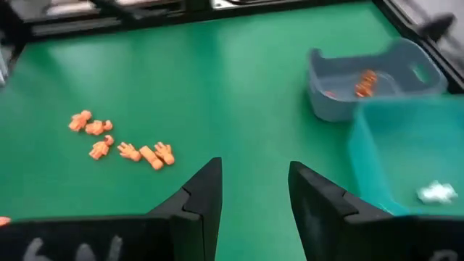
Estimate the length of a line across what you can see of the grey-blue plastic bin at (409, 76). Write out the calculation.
Physical span ~ 16.2 cm
Edges: (308, 87), (439, 71)
Apparent span = sqrt((439 - 308)**2 + (87 - 71)**2) = 132 px
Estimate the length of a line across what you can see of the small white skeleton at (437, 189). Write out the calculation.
Physical span ~ 2.2 cm
Edges: (437, 182), (437, 202)
Apparent span = 202 - 182 = 20 px
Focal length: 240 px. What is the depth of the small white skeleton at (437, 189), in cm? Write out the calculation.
Distance = focal length * physical span / apparent span = 240 * 2.2 / 20 = 26.4 cm
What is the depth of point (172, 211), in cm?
6.2
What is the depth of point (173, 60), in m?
0.417
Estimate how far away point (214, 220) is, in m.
0.083
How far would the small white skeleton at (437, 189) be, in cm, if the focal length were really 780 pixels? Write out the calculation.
Distance = focal length * physical span / apparent span = 780 * 2.2 / 20 = 85.8 cm
